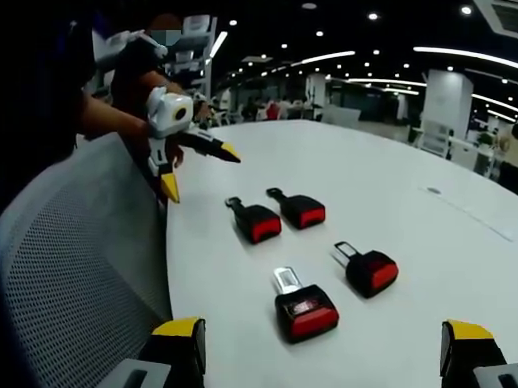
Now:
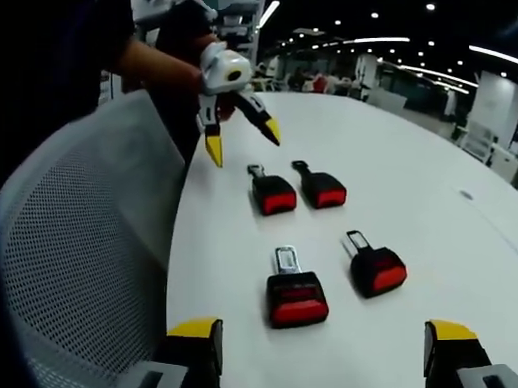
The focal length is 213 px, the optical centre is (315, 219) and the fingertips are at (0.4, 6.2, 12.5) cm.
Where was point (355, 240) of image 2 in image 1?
[344, 250]
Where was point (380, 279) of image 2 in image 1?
[376, 279]
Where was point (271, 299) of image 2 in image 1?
[283, 316]
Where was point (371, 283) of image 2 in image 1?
[369, 284]
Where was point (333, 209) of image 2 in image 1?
[316, 226]
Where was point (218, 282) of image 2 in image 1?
[226, 312]
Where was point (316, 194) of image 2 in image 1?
[298, 215]
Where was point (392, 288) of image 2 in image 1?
[388, 284]
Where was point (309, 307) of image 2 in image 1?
[321, 316]
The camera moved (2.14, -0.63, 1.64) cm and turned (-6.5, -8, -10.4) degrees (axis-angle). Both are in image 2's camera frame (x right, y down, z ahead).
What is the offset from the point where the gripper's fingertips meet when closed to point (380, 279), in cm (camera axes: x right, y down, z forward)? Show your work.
Match in image 1: (376, 279)
Lens distortion: small
With the camera's turn undone = (376, 279) rotated by (6.5, 8, 10.4) degrees = (397, 269)
Parallax in x = 397 - 380 = 17 px
Pixels from centre = 397 - 315 = 82 px
Depth = (focal length × move right - pixels from centre × move ahead) / parallax = (213 × 2.14 - 82 × 1.64) / 17 = (455.82 - 134.48) / 17 = 321.34 / 17 = 18.9 cm
Right of the camera ≈ 6.2 cm
Down from the camera ≈ 5.7 cm
Offset = (right, down, depth) - fingertips = (6.2, 5.7, 18.9) - (0.4, 6.2, 12.5) = (5.8, -0.5, 6.4) cm
If I closed now, would that point be between the fingertips? no
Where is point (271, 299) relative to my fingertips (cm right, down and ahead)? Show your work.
Match in image 1: (283, 316)
Lens distortion: small
With the camera's turn undone = (283, 316) rotated by (6.5, 8, 10.4) degrees = (300, 283)
Parallax in x = 300 - 271 = 29 px
Pixels from centre = 300 - 315 = -15 px
Depth = (focal length × move right - pixels from centre × move ahead) / parallax = (213 × 2.14 - (-15) × 1.64) / 29 = (455.82 - (-24.6)) / 29 = 480.42 / 29 = 16.6 cm
Right of the camera ≈ -3.6 cm
Down from the camera ≈ 6.7 cm
Offset = (right, down, depth) - fingertips = (-3.6, 6.7, 16.6) - (0.4, 6.2, 12.5) = (-4.0, 0.5, 4.1) cm
If I closed now, would that point be between the fingertips? no
